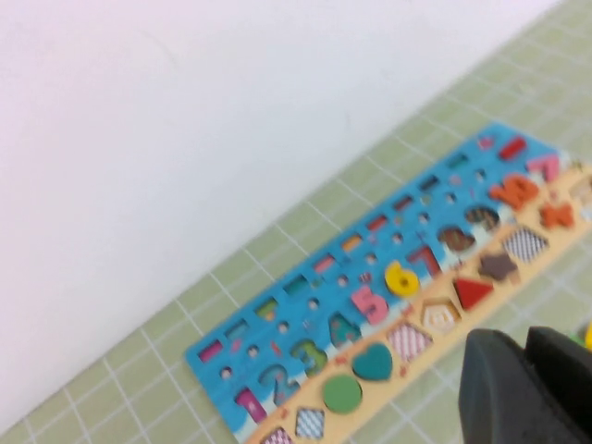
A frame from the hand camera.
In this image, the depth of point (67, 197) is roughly fifty-two centimetres.
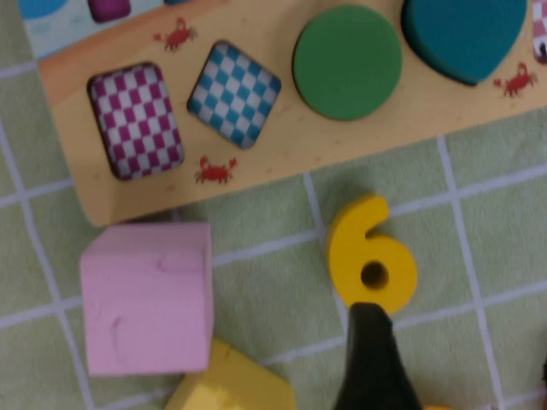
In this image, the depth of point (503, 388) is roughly twenty-one centimetres.
